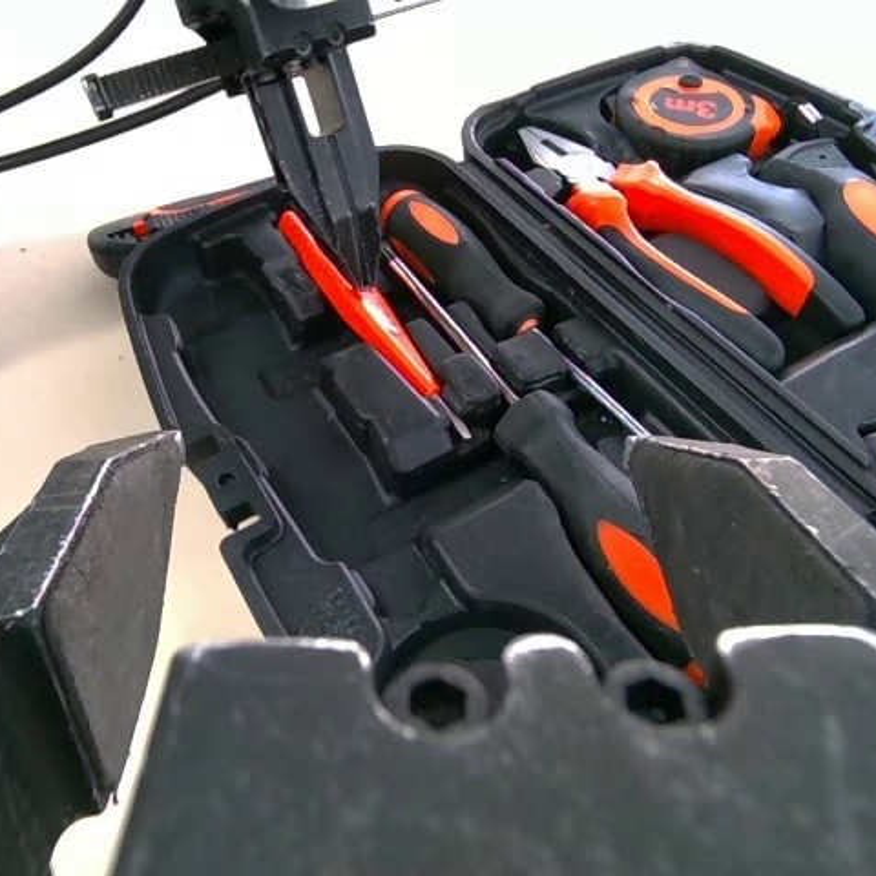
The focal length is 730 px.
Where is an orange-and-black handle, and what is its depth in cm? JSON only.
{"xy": [429, 238], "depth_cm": 24.6}
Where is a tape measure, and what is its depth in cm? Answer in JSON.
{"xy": [685, 117], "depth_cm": 27.3}
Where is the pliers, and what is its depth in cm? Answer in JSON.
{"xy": [625, 201], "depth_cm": 24.4}
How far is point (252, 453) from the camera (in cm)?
20.9
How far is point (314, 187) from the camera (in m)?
0.23
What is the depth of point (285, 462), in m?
0.22
